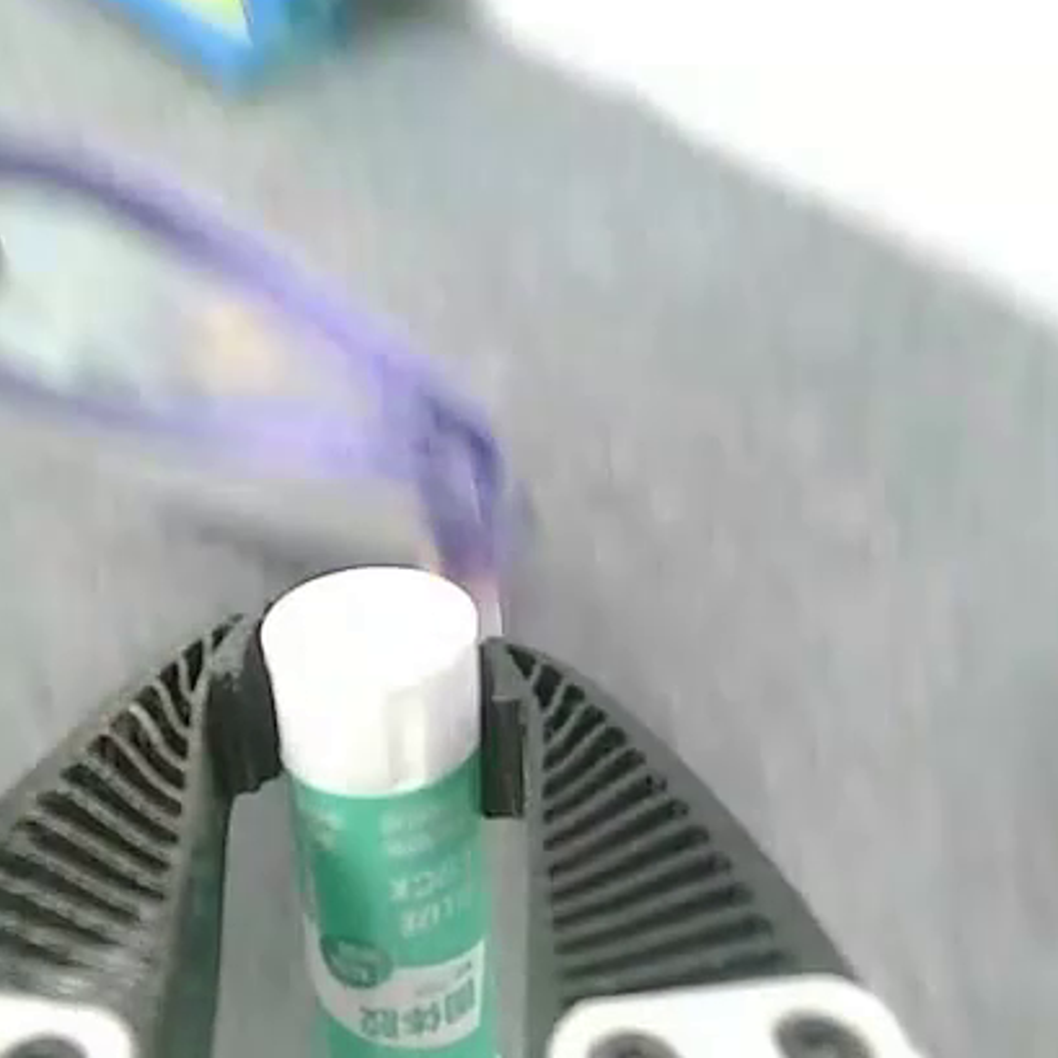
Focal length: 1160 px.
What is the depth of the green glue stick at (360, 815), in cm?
12.3
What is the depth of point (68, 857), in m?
0.089
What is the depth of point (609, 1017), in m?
0.074
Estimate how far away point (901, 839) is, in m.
0.334
